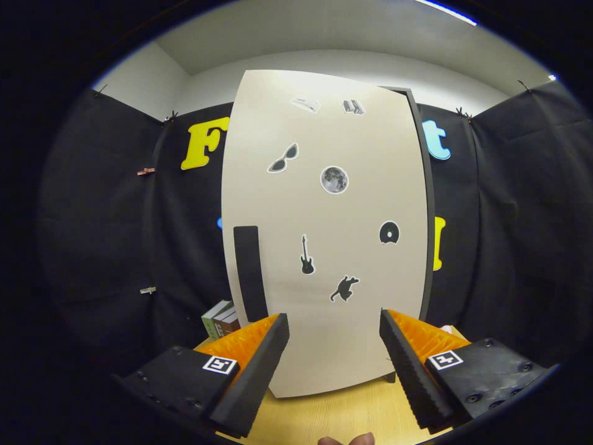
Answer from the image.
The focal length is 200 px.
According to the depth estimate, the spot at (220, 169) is 70 cm from the camera.
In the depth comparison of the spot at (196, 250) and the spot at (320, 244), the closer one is the spot at (320, 244).
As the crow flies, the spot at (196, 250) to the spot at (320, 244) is 61 cm.
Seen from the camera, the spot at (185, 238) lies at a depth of 69 cm.
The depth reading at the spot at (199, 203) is 71 cm.
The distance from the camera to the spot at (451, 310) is 57 cm.
